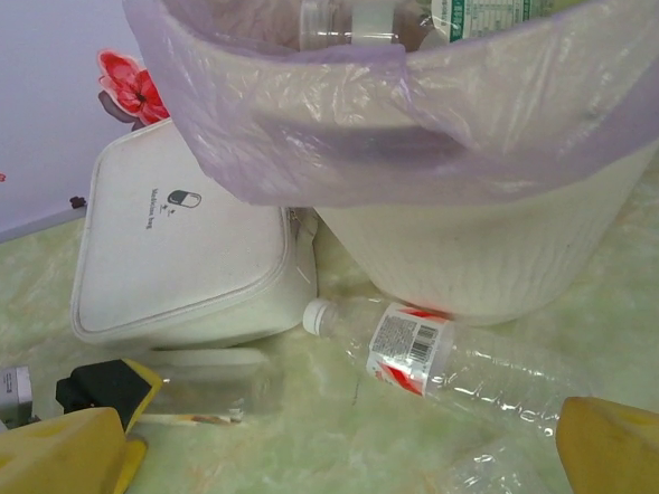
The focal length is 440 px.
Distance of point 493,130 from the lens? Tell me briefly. The z-distance from the camera to point 493,130 is 12.4 centimeters.
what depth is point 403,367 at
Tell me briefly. In this image, the depth of point 403,367 is roughly 31.8 centimeters.
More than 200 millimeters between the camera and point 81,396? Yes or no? yes
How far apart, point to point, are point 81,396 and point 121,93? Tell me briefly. From point 81,396 to point 121,93 it is 34.5 centimeters.
